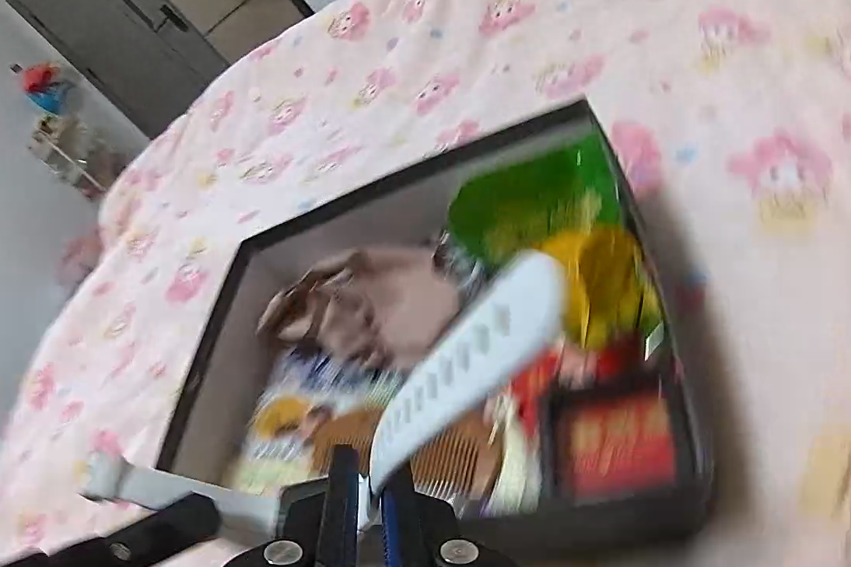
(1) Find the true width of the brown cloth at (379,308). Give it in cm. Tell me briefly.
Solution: Just about 7.8 cm.
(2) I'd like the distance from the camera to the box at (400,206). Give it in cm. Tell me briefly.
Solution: I'd estimate 32.6 cm.
